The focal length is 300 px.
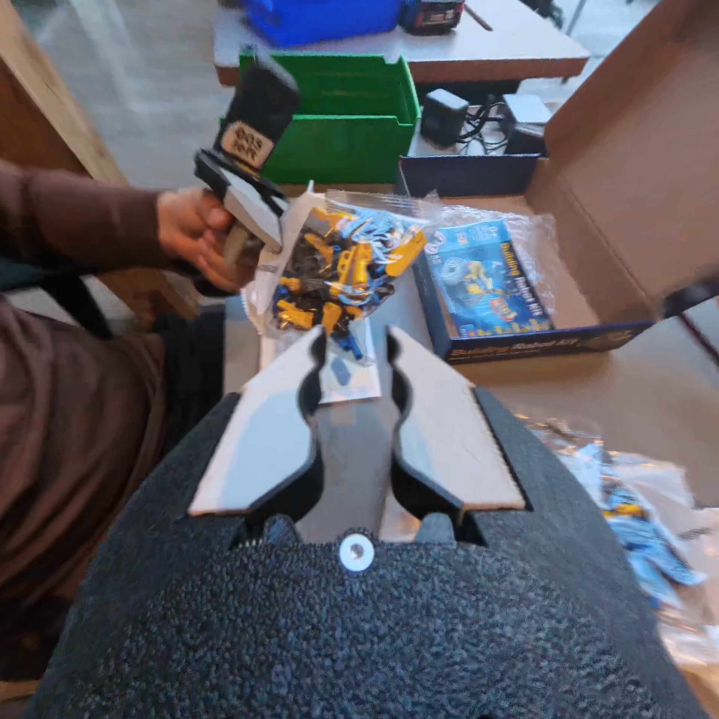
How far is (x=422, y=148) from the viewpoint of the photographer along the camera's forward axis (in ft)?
1.880

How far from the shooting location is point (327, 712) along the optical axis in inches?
1.44

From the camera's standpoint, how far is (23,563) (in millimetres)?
271

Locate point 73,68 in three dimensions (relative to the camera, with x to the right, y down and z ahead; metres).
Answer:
(-2.114, -2.147, 2.228)

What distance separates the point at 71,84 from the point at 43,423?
3188 mm

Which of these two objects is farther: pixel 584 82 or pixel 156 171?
pixel 156 171

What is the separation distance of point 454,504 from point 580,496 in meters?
0.028

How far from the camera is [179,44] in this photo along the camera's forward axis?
249.1 cm

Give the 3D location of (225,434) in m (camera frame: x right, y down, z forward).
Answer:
(-0.035, 0.019, 0.079)

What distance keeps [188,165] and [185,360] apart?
1.793 m

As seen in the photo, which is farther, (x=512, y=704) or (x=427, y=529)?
(x=427, y=529)

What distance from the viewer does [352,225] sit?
0.636ft

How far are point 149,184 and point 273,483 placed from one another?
6.958 feet

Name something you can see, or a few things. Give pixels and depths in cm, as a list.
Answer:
- counter [584, 404]: 33.8 cm
- open kit box [544, 272]: 40.4 cm

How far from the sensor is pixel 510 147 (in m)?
0.513

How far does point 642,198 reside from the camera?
1.161 feet

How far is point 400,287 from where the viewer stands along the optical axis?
413 millimetres
